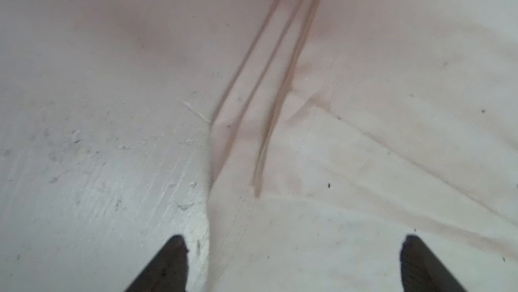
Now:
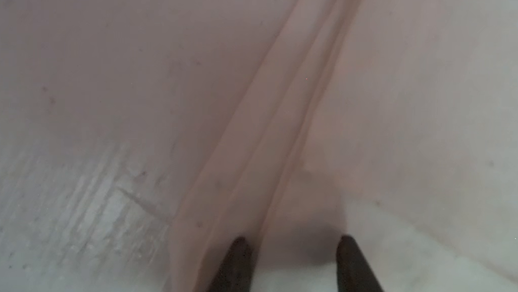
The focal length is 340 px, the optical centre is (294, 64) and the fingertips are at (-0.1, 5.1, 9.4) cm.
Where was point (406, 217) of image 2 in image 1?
[356, 126]
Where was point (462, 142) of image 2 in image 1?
[392, 80]
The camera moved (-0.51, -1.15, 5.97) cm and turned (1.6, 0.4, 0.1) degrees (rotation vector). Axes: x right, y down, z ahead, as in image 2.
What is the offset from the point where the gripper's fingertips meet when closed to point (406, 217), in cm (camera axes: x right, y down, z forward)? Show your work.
Same point in image 1: (356, 126)
Lens distortion: small
Corrected for the turn = (356, 126) rotated by (-1.6, -0.4, -0.1) degrees = (354, 136)
Disparity in y = 136 − 217 = -81 px
Pixels from centre = 136 − 64 = 72 px
Depth = (focal length × move down − pixels from centre × move ahead) ÷ disparity = (340 × (-1.15) − 72 × 5.97) ÷ (-81) = (-391 − 429.84) ÷ (-81) = -820.84 ÷ (-81) = 10.1 cm
Right of the camera ≈ 3.3 cm
Down from the camera ≈ 4.2 cm
From the fingertips = (right, down, depth) − fingertips = (3.3, 4.2, 10.1) − (-0.1, 5.1, 9.4) = (3.4, -0.9, 0.7) cm
Would closing now pinch that exact spot? maybe
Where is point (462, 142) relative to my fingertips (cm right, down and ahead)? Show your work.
Same point in image 1: (392, 80)
Lens distortion: small
Corrected for the turn = (392, 80) rotated by (-1.6, -0.4, -0.1) degrees = (390, 89)
Disparity in x = 390 − 462 = -72 px
Pixels from centre = 390 − 294 = 96 px
Depth = (focal length × move right − pixels from centre × move ahead) ÷ disparity = (340 × (-0.51) − 96 × 5.97) ÷ (-72) = (-173.4 − 573.12) ÷ (-72) = -746.52 ÷ (-72) = 10.4 cm
Right of the camera ≈ 5.1 cm
Down from the camera ≈ 2.2 cm
From the fingertips = (right, down, depth) − fingertips = (5.1, 2.2, 10.4) − (-0.1, 5.1, 9.4) = (5.2, -2.9, 1.0) cm
Would closing now pinch that exact spot? no
